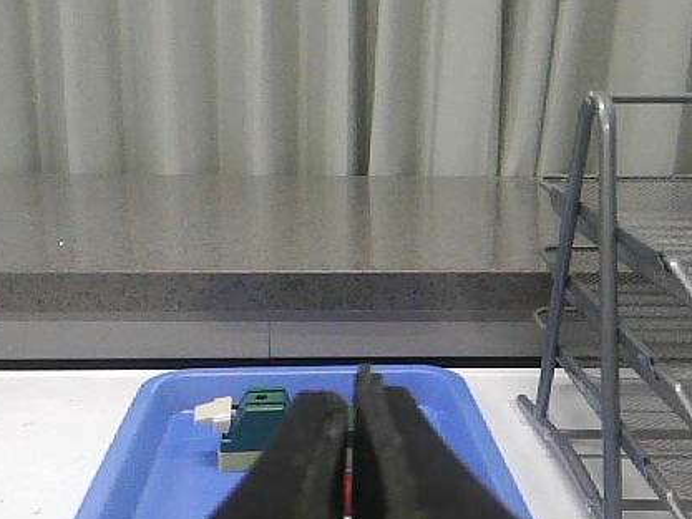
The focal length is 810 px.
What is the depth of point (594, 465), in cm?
57.5
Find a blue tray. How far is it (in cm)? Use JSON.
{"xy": [158, 485], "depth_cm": 55.3}
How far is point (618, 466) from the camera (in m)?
0.473
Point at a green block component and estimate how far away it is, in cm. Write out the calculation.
Location: (261, 407)
Endpoints: (232, 468), (272, 388)
Span in pixels = sqrt((272 - 232)^2 + (468 - 388)^2) = 89 px
Real span: about 6.1 cm
Depth = focal length * real span / span in pixels = 810 * 6.1 / 89 = 55.5 cm
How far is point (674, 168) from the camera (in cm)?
129.1
